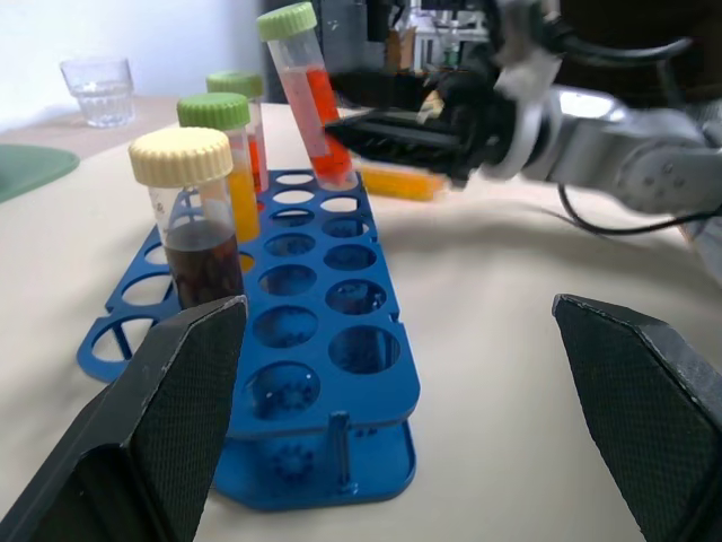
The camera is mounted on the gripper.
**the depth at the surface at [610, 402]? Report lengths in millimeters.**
79 mm

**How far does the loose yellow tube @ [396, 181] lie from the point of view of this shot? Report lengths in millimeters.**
423 mm

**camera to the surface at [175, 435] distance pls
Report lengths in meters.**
0.067 m

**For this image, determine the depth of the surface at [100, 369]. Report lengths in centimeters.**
17.3 cm

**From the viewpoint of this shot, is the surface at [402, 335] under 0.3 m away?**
Yes

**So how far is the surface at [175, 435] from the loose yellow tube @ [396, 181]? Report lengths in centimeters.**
37.8 cm

